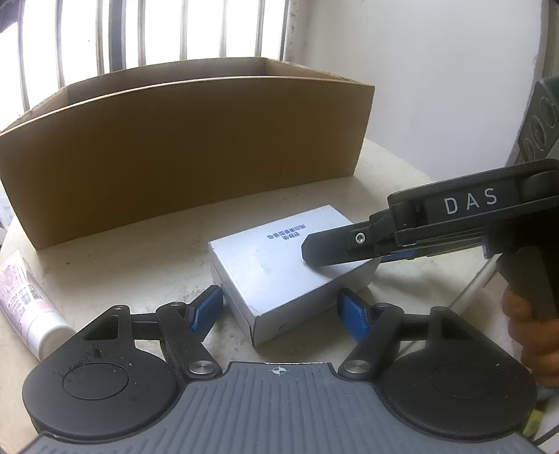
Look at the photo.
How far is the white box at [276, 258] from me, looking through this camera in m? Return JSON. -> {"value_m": 0.136}
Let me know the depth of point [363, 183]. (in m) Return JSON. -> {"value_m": 0.290}
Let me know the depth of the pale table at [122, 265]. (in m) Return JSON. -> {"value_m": 0.171}
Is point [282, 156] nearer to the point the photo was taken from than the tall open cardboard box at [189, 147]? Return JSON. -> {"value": false}
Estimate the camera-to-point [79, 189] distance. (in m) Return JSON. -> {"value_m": 0.161}
